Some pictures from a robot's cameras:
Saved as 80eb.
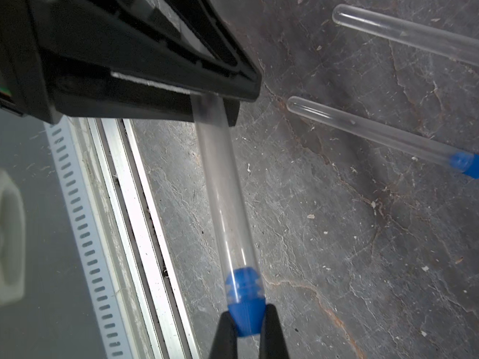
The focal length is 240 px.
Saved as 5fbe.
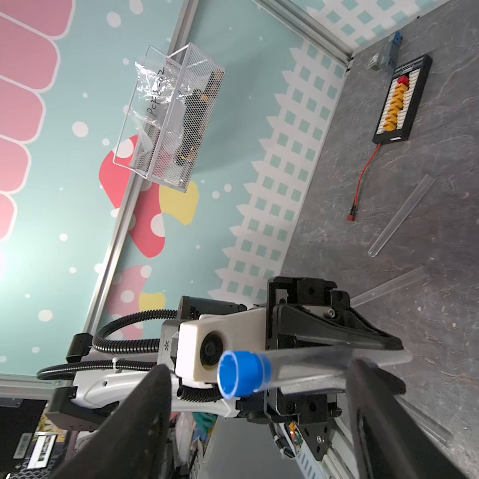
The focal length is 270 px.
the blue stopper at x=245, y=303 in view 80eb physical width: 13 mm
